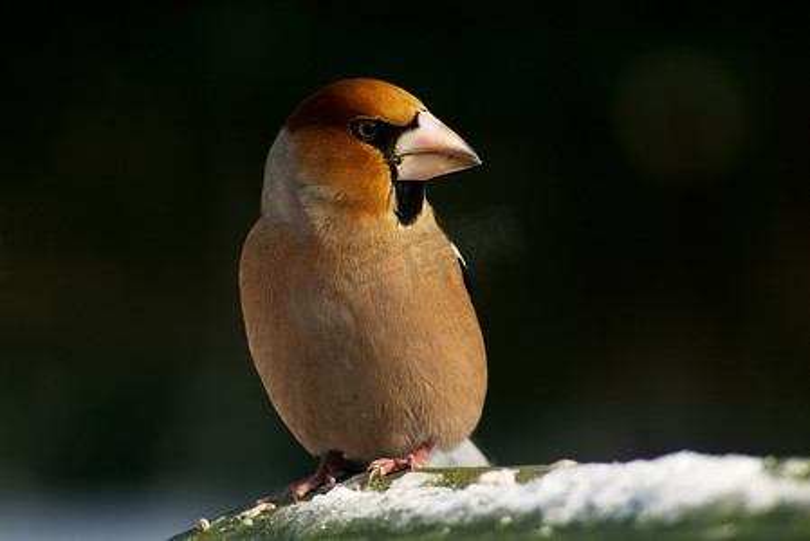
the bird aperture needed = 6.6 cm
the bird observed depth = 44.2 cm
